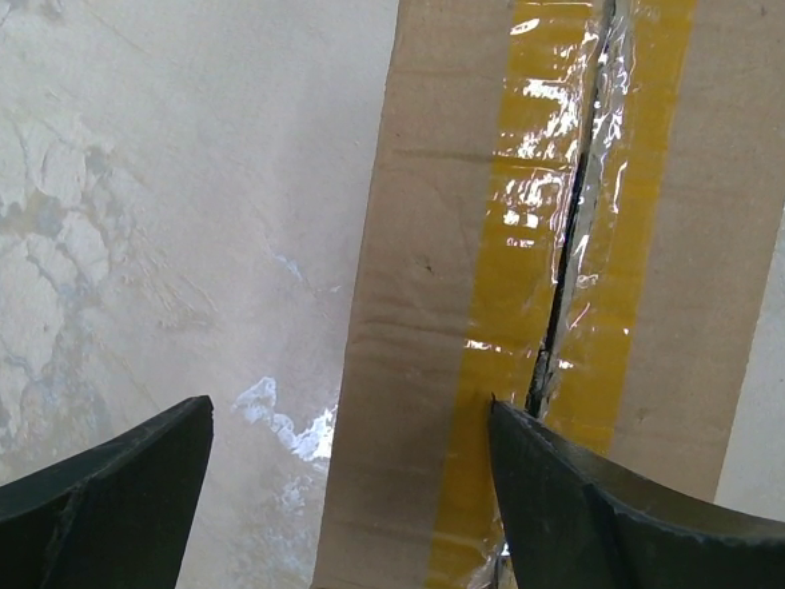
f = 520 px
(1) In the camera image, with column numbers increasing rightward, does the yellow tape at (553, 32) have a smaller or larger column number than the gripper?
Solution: larger
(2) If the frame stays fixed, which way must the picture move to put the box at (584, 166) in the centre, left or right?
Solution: left
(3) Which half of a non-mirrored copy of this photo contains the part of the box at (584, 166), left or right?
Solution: right
